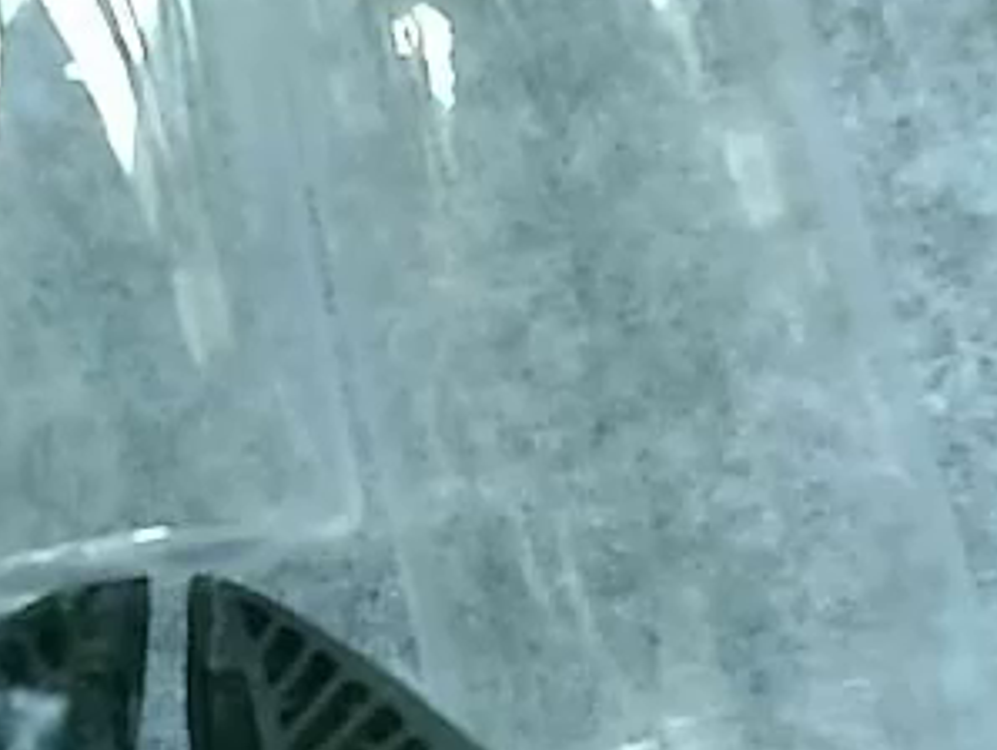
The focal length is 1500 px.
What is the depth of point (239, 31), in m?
0.148
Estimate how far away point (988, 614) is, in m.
0.139
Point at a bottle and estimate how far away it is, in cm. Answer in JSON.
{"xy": [660, 497], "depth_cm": 14.1}
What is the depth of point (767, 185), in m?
0.146
